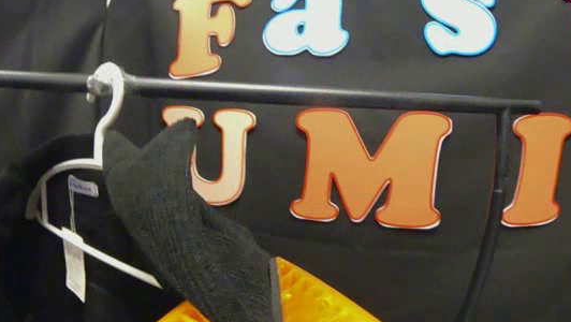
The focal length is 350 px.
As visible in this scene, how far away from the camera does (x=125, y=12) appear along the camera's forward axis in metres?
1.111

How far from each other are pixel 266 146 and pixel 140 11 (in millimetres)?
790

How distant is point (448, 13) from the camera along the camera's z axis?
0.724 meters

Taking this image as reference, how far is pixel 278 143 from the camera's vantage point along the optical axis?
2.872 ft

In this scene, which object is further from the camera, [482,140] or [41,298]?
[482,140]

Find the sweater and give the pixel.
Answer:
(189,230)

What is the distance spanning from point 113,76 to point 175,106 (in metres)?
0.781

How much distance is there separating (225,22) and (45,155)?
0.823m

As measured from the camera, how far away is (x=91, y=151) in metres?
0.279

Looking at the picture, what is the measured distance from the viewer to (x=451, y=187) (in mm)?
742

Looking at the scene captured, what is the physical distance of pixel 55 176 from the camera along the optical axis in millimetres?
303

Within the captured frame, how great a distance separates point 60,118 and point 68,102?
7.4cm

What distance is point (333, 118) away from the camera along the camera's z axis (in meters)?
0.813

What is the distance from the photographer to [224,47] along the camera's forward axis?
37.26 inches

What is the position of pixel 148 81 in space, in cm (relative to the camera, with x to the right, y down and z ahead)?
(-11.5, -7.3, 26.3)

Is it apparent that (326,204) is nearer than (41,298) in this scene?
No

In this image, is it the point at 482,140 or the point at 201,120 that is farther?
the point at 201,120

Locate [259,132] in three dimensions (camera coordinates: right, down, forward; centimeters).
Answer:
(-6.9, -8.4, 89.3)
